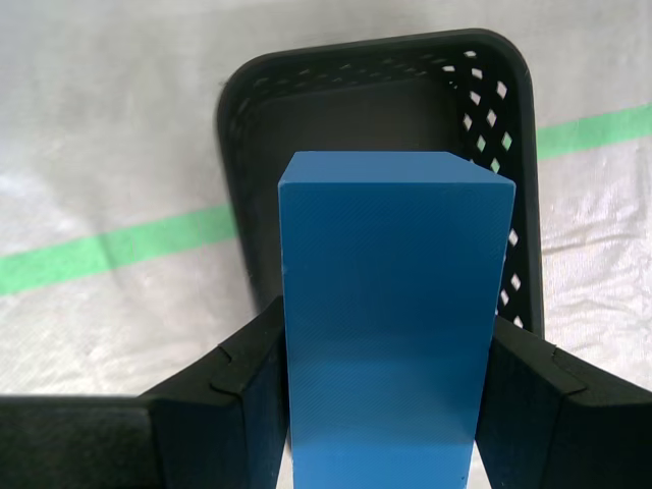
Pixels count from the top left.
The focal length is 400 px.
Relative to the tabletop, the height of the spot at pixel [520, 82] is 56 mm.
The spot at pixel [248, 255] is 57 mm above the tabletop.
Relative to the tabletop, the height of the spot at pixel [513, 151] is 48 mm.
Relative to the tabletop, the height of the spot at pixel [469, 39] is 54 mm.
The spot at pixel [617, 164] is 0 mm above the tabletop.
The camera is 223 mm above the tabletop.
